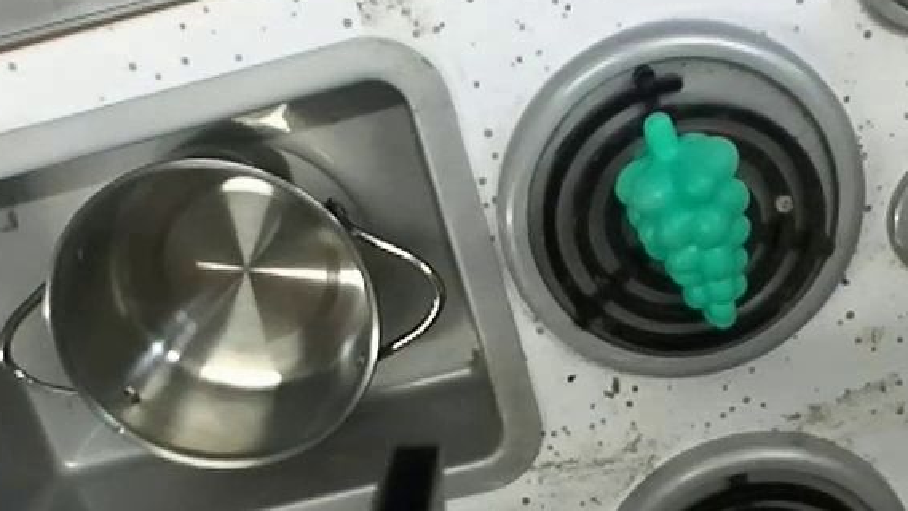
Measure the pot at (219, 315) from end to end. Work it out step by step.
True size ~ 12.9 cm
Edges: (69, 224), (360, 400)
Size in pixels = sqrt((360 - 69)**2 + (400 - 224)**2) = 340 px
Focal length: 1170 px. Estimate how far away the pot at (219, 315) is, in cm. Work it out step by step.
Depth = focal length * true size / size in pixels = 1170 * 12.9 / 340 = 44.4 cm
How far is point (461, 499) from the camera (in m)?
0.493
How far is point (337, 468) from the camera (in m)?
0.488
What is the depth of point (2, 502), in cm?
50.1
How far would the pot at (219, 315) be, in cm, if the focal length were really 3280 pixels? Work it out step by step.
Depth = focal length * true size / size in pixels = 3280 * 12.9 / 340 = 124.4 cm
